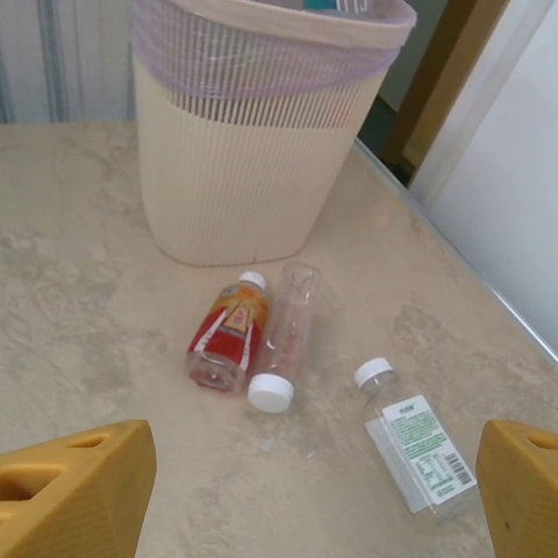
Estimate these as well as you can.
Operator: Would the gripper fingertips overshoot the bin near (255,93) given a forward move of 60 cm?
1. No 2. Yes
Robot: 2.
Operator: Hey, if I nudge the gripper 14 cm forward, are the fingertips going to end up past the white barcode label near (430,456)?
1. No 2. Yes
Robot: 1.
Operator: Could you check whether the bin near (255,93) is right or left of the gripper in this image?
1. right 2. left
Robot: 2.
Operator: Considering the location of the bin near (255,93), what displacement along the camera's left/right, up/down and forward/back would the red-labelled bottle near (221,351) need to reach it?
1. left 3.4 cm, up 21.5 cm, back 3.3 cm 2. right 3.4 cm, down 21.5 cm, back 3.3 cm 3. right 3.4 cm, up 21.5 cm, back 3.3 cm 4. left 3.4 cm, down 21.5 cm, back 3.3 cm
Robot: 3.
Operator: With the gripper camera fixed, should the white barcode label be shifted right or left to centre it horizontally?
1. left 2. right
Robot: 1.
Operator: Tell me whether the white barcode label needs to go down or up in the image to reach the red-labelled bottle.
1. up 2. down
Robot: 1.
